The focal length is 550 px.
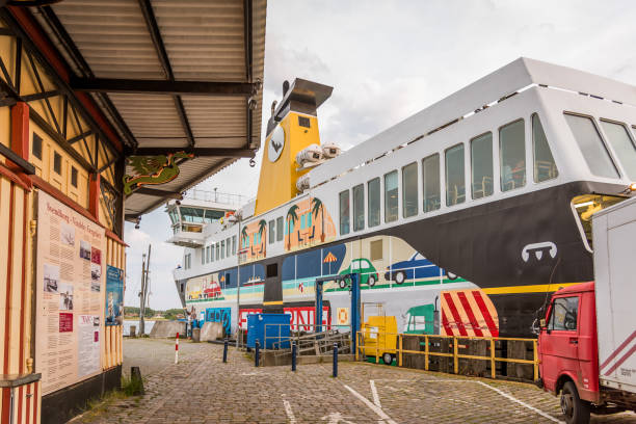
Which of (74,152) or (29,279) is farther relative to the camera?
(74,152)

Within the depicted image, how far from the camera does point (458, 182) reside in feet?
54.0

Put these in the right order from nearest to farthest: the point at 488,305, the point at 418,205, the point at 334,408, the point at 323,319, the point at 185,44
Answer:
the point at 185,44 < the point at 334,408 < the point at 488,305 < the point at 418,205 < the point at 323,319

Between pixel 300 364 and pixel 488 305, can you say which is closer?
pixel 488 305

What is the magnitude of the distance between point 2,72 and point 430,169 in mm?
13202

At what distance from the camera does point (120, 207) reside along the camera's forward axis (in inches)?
520

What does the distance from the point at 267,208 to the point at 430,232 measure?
14469 mm

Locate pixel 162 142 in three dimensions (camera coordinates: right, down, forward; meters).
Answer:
(-3.74, -1.66, 13.26)

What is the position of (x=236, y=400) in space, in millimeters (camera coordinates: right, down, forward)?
(-1673, 3867, 11289)

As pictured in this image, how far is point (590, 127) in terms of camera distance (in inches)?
547

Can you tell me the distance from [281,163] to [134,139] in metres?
16.0

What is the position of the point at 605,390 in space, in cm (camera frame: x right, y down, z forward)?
(414, 257, 793)

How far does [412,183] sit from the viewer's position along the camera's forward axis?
60.4ft

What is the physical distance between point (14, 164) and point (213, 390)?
7.96m

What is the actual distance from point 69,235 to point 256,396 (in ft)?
18.1

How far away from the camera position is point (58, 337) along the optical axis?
798 centimetres

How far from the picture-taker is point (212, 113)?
11.3m

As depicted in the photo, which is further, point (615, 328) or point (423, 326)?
point (423, 326)

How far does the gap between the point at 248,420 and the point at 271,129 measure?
23480 millimetres

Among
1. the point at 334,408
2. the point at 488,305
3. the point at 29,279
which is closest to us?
the point at 29,279

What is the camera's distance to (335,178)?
23.2 meters

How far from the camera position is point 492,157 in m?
15.2

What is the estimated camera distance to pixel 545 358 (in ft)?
31.8
